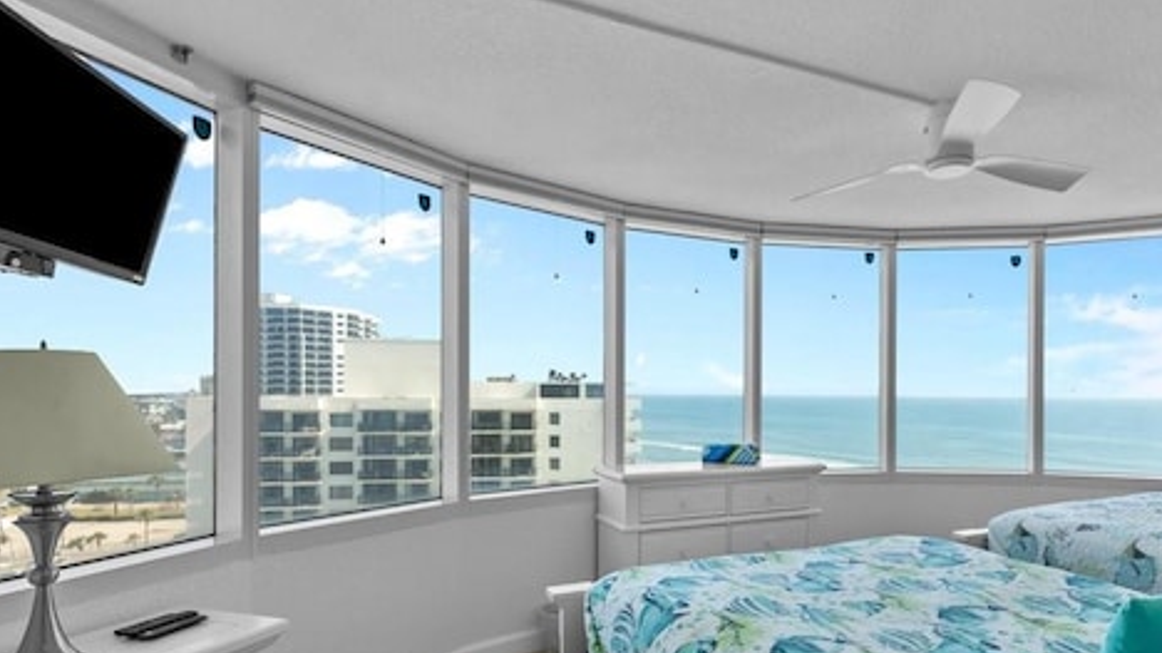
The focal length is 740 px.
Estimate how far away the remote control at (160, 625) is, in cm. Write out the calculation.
Edge pixels: (119, 638), (204, 614)
Actual size across the line of sight: about 24.1 cm
Size in the image = sqrt((204 - 119)^2 + (638 - 614)^2) = 88 px
Distance from the camera = focal length * actual size / size in the image = 740 * 24.1 / 88 = 202.7 cm
